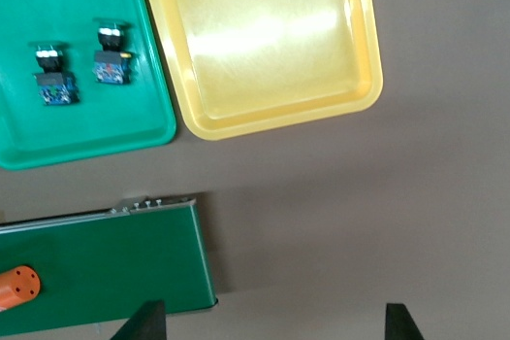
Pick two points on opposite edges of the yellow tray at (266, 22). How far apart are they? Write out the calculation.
Physical size ≈ 26.3 cm
Edges: (162, 42), (372, 11)
Apparent size = √((372 - 162)² + (42 - 11)²) = 212 px
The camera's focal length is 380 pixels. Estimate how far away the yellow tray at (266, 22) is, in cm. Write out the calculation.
Distance = focal length · physical size / apparent size = 380 · 26.3 / 212 = 47.1 cm
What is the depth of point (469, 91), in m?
0.520
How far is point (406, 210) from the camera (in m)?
0.564
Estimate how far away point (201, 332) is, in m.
0.607
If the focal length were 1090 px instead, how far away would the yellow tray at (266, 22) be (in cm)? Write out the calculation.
Distance = focal length · physical size / apparent size = 1090 · 26.3 / 212 = 135.2 cm
